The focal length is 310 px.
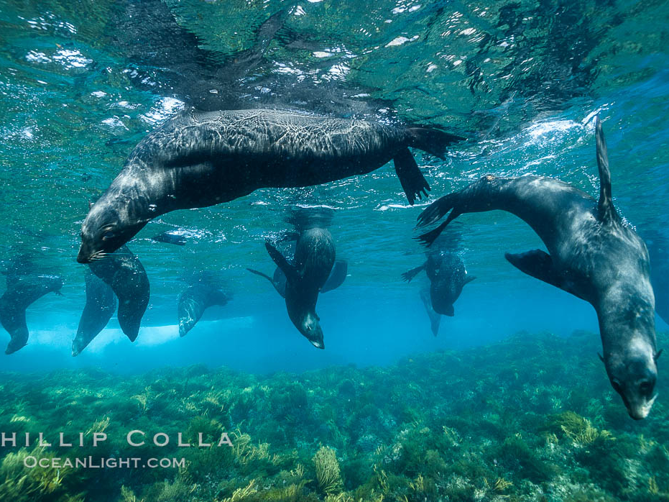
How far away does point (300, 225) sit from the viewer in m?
15.1

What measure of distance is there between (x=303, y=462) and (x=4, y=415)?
30.6 ft

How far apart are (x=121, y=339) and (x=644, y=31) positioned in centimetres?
9490

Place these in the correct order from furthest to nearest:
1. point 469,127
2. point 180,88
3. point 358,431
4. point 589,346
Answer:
point 589,346 > point 358,431 > point 469,127 > point 180,88

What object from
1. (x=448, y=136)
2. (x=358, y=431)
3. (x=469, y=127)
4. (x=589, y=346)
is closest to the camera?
(x=448, y=136)

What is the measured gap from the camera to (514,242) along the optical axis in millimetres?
22672

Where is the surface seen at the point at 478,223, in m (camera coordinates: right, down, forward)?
(7.96, -1.55, 17.61)

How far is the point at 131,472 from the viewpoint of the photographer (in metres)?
5.98

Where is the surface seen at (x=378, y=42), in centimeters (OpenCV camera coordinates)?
(76, -373, 560)

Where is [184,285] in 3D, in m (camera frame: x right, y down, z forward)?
(-13.74, 3.15, 27.77)

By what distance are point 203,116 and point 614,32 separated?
24.4 ft

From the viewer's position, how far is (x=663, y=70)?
7309 millimetres

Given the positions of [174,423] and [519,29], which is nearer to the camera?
[519,29]

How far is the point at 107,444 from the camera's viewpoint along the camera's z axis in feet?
20.9

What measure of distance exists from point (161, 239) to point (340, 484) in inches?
236

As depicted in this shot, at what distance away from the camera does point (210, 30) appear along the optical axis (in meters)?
4.91

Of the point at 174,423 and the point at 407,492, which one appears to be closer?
the point at 407,492

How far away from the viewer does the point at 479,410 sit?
1108 cm

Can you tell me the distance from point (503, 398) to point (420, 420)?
532 cm

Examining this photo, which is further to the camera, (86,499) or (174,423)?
(174,423)

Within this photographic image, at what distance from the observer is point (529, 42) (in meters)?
5.85

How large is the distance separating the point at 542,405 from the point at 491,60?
12.3 meters

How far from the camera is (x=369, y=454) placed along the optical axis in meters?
9.12
